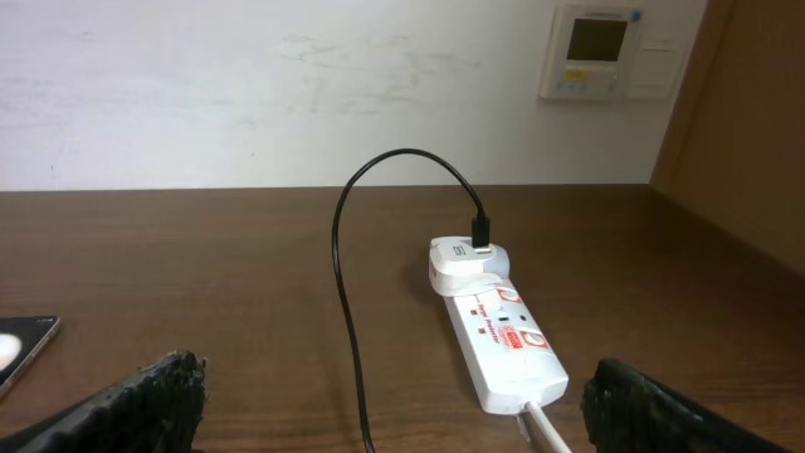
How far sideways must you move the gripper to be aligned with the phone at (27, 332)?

0.299 m left

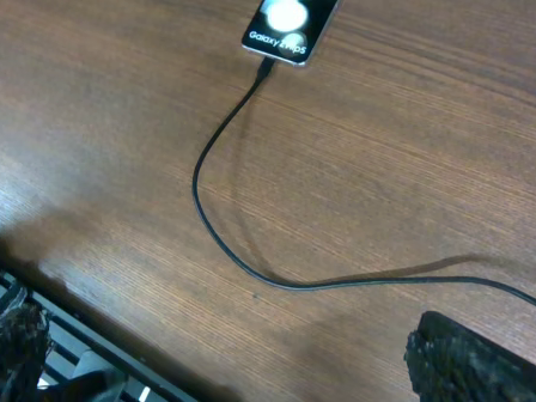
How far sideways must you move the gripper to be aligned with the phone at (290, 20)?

0.053 m right

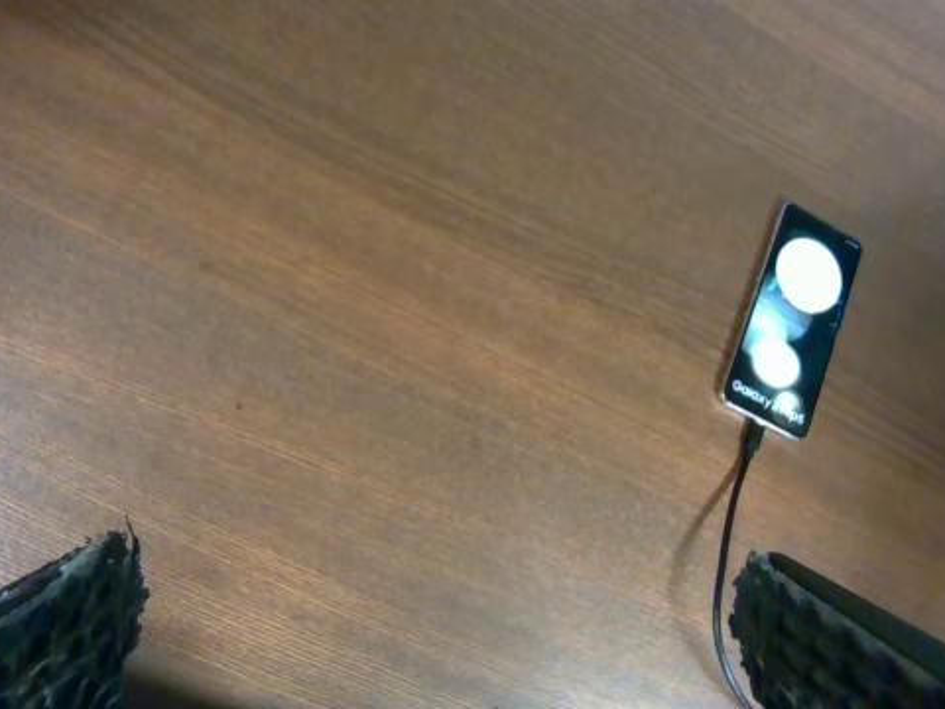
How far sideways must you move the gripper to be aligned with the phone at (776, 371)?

0.227 m right

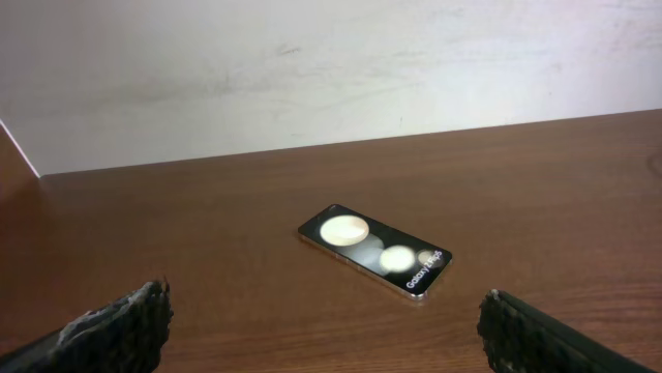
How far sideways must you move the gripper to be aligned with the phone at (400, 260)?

0.069 m right

